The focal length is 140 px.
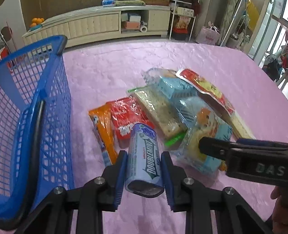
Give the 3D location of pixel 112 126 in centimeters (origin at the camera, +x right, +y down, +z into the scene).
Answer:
(-4.6, 1.3, 19.7)

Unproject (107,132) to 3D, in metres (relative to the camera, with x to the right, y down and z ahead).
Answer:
(-0.048, 0.020, 0.183)

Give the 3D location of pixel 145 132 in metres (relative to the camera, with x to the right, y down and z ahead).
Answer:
(0.002, 0.015, 0.137)

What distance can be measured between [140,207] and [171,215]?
0.139ft

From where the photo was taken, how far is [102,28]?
1.219 meters

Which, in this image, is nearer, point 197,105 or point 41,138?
point 41,138

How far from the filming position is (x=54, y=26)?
3.192 ft

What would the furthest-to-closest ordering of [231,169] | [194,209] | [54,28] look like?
[54,28], [231,169], [194,209]

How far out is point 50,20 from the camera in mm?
920

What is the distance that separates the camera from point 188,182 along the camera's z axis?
0.073 metres

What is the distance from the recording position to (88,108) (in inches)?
9.38

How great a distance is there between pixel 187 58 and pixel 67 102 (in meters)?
0.348

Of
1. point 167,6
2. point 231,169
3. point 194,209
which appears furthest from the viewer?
point 167,6

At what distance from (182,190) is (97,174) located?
0.136 metres

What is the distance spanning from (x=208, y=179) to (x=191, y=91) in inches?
6.00

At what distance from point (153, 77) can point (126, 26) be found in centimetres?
141.7

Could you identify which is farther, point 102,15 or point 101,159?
point 102,15

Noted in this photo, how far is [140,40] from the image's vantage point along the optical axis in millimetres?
1392

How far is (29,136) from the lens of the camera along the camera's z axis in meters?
0.063

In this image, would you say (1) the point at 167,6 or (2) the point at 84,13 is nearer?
(2) the point at 84,13

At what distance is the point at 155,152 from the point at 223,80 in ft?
1.058

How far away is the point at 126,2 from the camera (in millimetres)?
1076

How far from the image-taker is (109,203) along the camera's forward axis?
0.061 m
